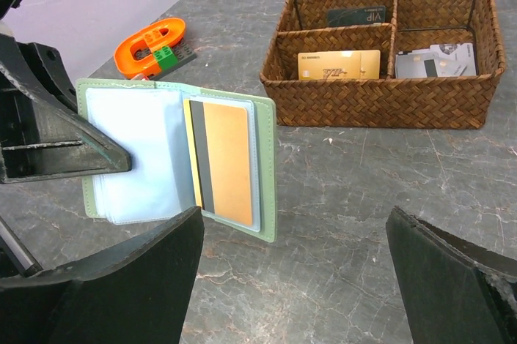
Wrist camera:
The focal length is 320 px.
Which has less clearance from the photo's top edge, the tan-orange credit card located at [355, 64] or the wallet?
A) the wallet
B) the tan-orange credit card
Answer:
B) the tan-orange credit card
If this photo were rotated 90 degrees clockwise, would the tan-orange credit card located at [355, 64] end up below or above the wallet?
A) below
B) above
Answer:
A) below
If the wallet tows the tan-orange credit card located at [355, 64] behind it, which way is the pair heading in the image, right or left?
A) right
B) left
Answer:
B) left
